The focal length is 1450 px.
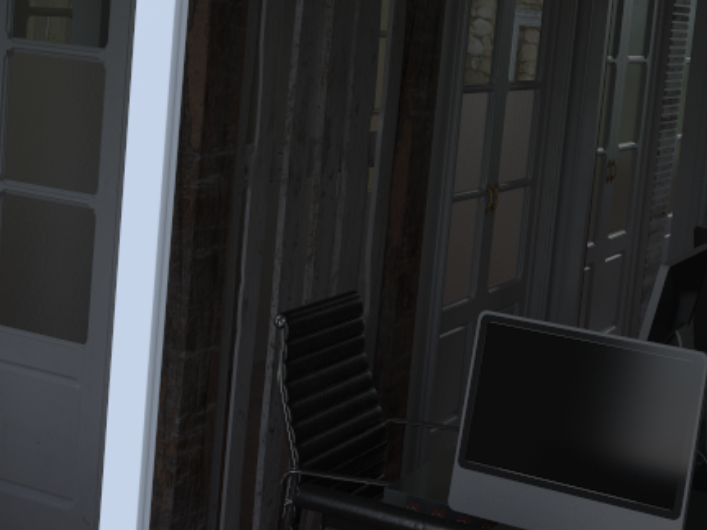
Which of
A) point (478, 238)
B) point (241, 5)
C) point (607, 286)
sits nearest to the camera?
point (241, 5)

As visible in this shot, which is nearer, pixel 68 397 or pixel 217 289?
pixel 217 289

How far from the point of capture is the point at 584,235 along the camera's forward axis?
20.8 feet

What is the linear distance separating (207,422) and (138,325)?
3499 mm

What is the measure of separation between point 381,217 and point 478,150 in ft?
2.80

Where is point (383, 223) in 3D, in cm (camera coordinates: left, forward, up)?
(-10, 488, 14)

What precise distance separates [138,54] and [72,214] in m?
3.87

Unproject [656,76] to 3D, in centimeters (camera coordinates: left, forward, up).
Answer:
(-158, 751, 99)

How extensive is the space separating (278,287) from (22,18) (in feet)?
3.65

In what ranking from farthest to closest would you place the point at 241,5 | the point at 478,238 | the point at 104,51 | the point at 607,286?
the point at 607,286 → the point at 478,238 → the point at 104,51 → the point at 241,5

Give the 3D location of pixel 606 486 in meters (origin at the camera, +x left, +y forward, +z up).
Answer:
(-0.50, 2.91, -0.44)

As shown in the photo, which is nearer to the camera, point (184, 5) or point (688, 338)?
point (184, 5)

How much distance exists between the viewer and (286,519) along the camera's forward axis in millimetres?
3731

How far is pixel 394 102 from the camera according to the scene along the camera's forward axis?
15.8 feet

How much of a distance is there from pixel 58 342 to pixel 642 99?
3.98 meters

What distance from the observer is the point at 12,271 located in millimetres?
4450

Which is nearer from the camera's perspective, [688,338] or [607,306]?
[688,338]

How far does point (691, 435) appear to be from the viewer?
9.30 feet

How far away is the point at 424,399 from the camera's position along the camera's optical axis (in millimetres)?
5312

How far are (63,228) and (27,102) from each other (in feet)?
1.30

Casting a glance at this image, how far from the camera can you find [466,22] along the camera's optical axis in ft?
16.6

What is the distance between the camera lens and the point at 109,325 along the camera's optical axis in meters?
4.27

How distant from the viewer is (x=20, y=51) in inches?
171
